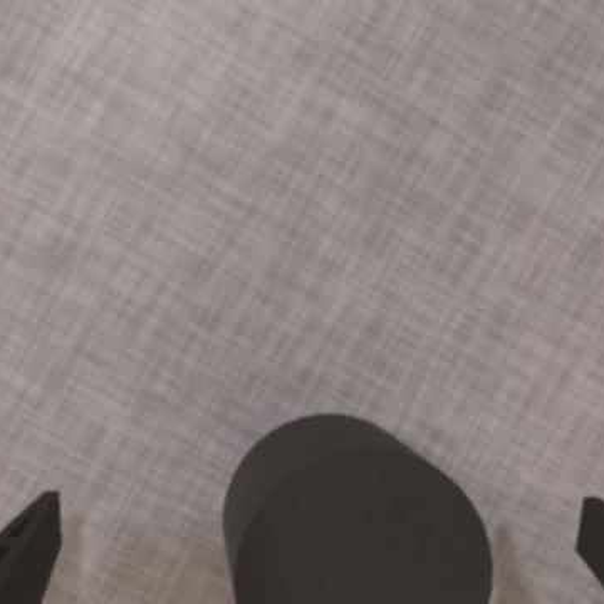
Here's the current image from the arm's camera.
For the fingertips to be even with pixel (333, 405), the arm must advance 4.1 centimeters.
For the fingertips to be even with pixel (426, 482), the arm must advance 0.6 centimeters.
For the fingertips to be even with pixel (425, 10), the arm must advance 6.3 centimeters.
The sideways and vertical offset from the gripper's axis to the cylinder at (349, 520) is 0.7 centimeters right and 0.2 centimeters down.
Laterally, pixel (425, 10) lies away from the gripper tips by 3.3 centimeters right.
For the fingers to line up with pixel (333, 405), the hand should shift 0.9 centimeters right.
